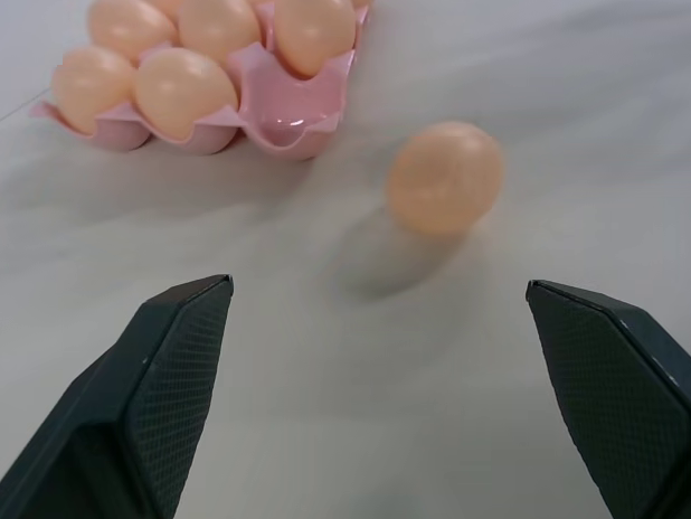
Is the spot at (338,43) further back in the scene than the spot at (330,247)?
yes
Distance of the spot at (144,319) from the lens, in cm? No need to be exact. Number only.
7
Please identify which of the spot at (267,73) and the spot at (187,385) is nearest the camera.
spot at (187,385)
